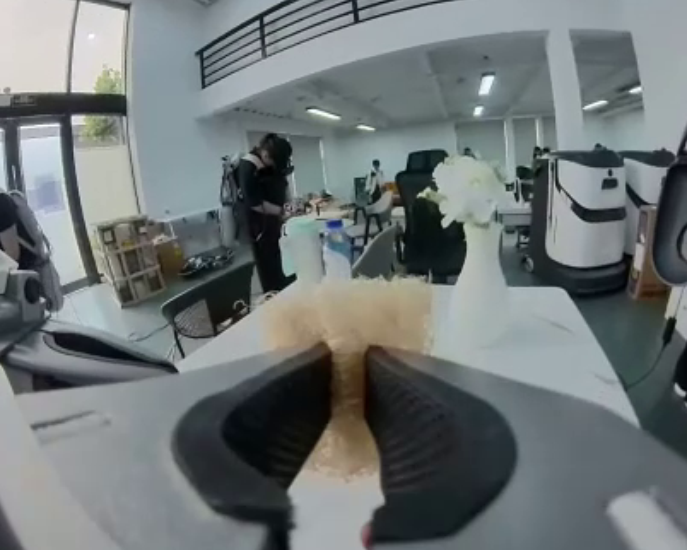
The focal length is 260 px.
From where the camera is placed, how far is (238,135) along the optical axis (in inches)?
173.15

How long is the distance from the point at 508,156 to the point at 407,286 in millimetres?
6219

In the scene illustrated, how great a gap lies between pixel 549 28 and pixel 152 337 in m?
4.828

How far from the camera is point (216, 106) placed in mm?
3425

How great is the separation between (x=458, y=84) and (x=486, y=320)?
473.0cm

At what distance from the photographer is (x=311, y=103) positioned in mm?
4257

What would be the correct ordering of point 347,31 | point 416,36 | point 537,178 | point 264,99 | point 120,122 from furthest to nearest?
point 264,99, point 120,122, point 347,31, point 416,36, point 537,178

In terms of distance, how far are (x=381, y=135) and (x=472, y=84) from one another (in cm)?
247.9

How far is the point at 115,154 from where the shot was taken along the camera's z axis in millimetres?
2940

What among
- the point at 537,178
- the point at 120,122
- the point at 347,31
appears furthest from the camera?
the point at 120,122

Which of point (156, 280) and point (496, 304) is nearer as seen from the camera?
point (496, 304)

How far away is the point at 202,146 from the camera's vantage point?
12.564 feet

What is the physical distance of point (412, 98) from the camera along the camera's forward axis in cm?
407.6

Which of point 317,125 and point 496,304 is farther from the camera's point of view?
point 317,125

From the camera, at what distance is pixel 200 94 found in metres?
3.453

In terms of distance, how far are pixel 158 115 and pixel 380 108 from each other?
4219 millimetres

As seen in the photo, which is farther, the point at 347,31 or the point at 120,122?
the point at 120,122

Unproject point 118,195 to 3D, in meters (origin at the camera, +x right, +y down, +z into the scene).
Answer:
(-3.479, -1.042, 3.123)

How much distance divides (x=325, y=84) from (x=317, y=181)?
243.7 cm

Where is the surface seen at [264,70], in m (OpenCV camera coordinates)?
(-1.188, -2.854, 2.864)

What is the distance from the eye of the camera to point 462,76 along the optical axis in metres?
3.019

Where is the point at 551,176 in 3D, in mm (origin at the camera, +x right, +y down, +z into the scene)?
(1637, -696, 1574)

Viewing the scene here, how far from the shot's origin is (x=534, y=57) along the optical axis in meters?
2.134
